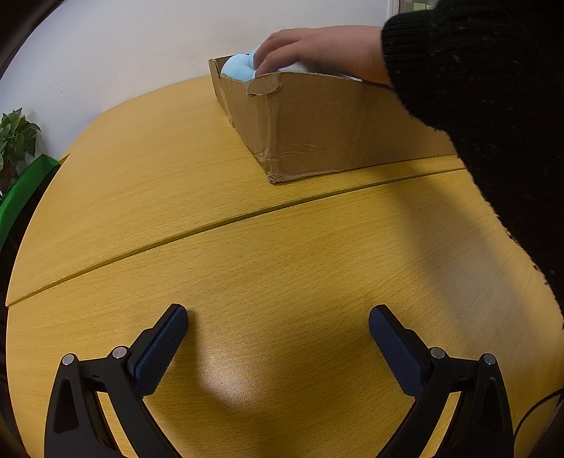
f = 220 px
Q: Quick one: the surface at (x=299, y=142) or the surface at (x=216, y=130), which is farther out from the camera?
A: the surface at (x=216, y=130)
Q: what depth is the surface at (x=153, y=329) at
A rough figure will do. Spell it out.
A: three inches
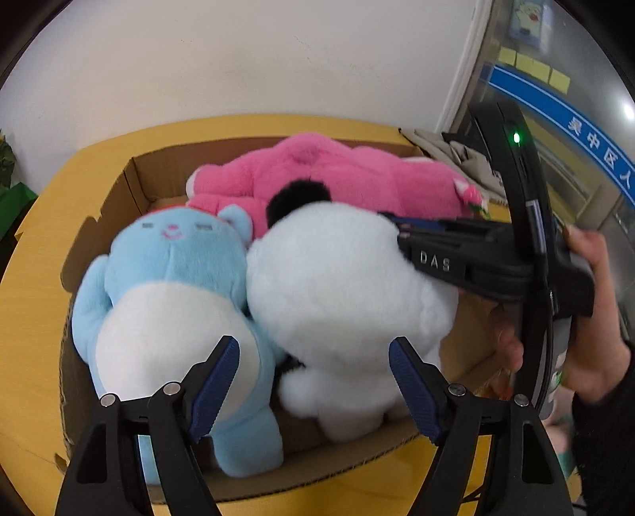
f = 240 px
Q: Quick one: the surface at (x=147, y=186) or the surface at (x=173, y=326), which is farther out from the camera?
A: the surface at (x=147, y=186)
Q: what depth is the surface at (x=478, y=179) at
A rough figure will do. Spell it out.
A: twenty inches
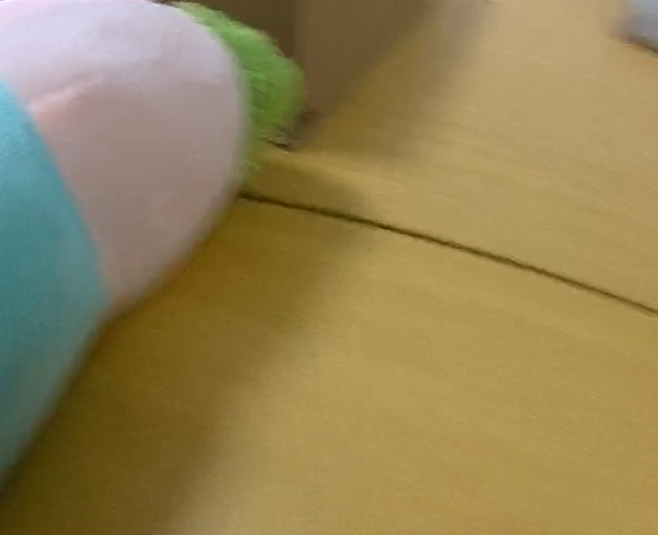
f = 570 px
Q: Quick one: the surface at (x=406, y=457) or the surface at (x=341, y=155), which is farther out from the camera?
A: the surface at (x=341, y=155)
Q: what depth is the surface at (x=295, y=322) at
A rough figure will do. Spell it out.
A: six inches
